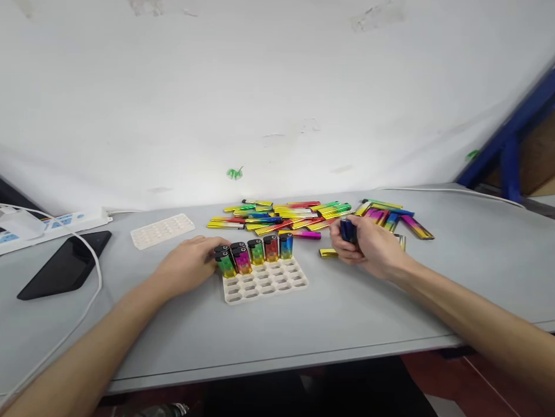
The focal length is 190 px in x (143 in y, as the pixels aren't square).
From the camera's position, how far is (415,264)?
0.765 ft

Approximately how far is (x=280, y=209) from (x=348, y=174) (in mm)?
224

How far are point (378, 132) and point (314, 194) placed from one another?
0.227m

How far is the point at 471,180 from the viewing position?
1.927ft

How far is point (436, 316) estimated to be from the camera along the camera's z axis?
0.235 metres

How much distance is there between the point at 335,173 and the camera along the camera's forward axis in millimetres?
493

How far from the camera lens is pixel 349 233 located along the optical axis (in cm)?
27.0

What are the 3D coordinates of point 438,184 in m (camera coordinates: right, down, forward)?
(0.455, -0.088, 0.586)

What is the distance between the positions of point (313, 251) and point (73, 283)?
40.0 centimetres

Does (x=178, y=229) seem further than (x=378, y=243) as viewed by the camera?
Yes

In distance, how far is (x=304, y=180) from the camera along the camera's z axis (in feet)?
1.599

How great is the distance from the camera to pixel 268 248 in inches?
11.51

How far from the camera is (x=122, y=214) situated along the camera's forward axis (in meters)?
0.454

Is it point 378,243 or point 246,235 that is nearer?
point 378,243

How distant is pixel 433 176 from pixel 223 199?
58.1 centimetres

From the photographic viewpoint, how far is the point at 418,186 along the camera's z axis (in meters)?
0.574

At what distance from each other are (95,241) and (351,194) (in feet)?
2.051

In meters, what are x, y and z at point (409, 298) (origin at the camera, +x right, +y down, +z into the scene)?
(0.161, 0.148, 0.249)

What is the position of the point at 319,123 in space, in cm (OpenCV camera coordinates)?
(8.6, -23.6, 40.7)

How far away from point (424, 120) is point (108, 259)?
0.751m
